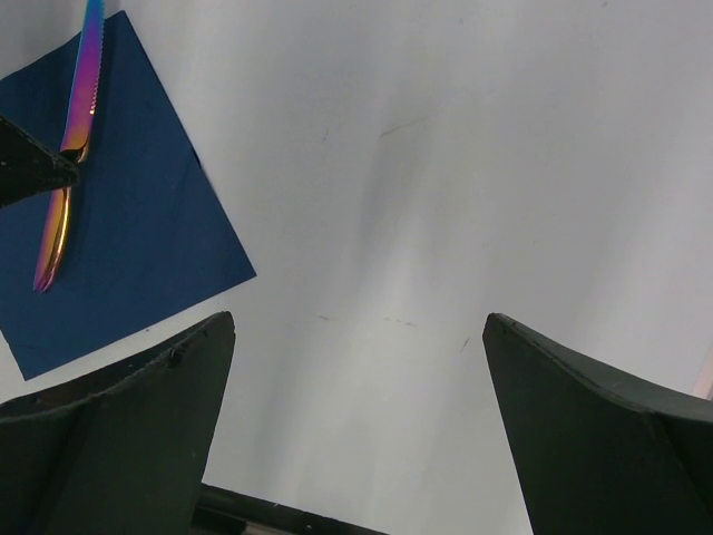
(1) In which direction and by how much should the end effector translate sideways to align with the iridescent purple knife at [82, 99]? Answer in a sentence.
Solution: With respect to the gripper tips, the lateral displacement of the iridescent purple knife at [82, 99] is 188 mm left.
